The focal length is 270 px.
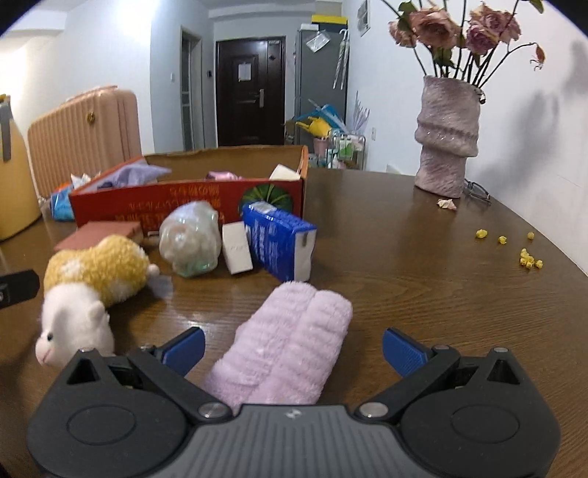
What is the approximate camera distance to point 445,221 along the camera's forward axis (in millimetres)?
373

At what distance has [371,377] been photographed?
0.527ft

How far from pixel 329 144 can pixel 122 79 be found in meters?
2.239

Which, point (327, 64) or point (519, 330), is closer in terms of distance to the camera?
point (519, 330)

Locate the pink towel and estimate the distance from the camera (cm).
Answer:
[290, 349], 14.0 cm

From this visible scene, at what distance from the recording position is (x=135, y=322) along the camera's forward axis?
192 millimetres

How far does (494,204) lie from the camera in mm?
474

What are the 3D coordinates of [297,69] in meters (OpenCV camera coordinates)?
(0.029, -2.063, 2.346)

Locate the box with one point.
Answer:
(184, 199)

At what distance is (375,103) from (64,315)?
1958 mm

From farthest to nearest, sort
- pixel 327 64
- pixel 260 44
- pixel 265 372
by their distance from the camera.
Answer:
pixel 260 44
pixel 327 64
pixel 265 372

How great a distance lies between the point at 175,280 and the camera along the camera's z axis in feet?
0.783

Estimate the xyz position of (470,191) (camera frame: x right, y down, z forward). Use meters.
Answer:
(0.396, -0.167, 0.511)

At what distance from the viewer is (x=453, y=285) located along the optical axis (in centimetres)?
24.2

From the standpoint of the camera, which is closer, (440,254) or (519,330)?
(519,330)

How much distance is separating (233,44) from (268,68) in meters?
0.778

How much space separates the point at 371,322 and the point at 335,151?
1935 millimetres

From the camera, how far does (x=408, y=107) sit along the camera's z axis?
1067 millimetres

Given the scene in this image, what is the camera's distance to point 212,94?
3834 millimetres
